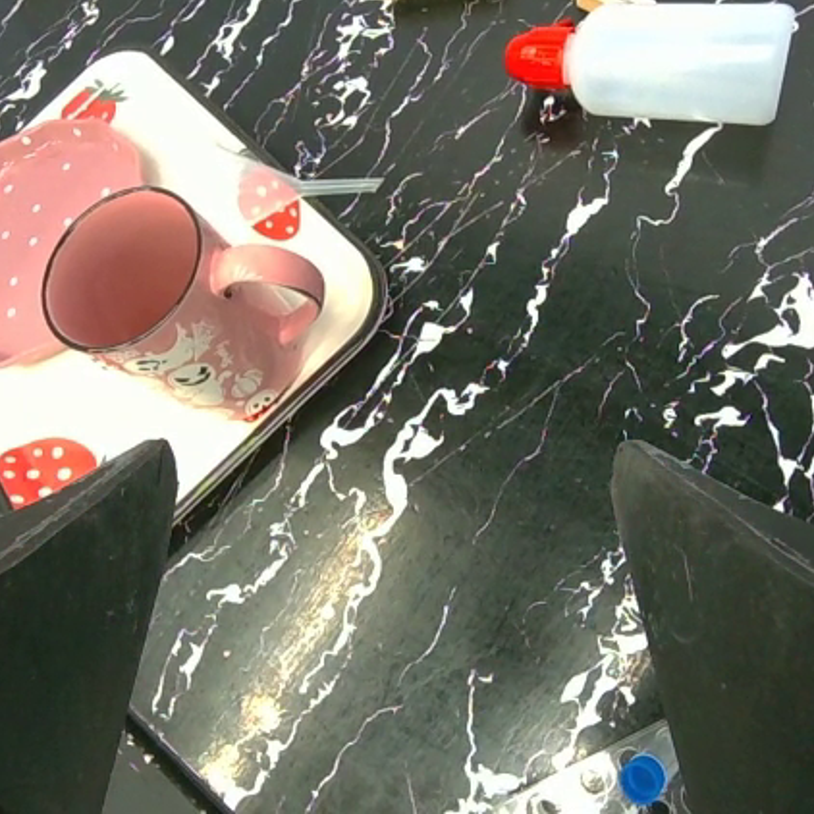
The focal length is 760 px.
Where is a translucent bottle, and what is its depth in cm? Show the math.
Location: (705, 62)
Edges: (506, 64), (784, 64)
Span in pixels = 784 - 506 = 278 px
Physical span ~ 14.6 cm
Distance from the camera = focal length * physical span / span in pixels = 760 * 14.6 / 278 = 39.9 cm
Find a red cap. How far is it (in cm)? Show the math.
Location: (537, 51)
Edges: (533, 86), (541, 28)
Span in pixels = sqrt((541 - 533)**2 + (86 - 28)**2) = 59 px
Physical span ~ 3.1 cm
Distance from the camera = focal length * physical span / span in pixels = 760 * 3.1 / 59 = 39.9 cm
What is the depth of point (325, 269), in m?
0.457
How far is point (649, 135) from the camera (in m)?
0.429
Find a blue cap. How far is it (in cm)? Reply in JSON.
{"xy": [645, 780], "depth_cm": 24.3}
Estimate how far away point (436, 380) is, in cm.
41.4
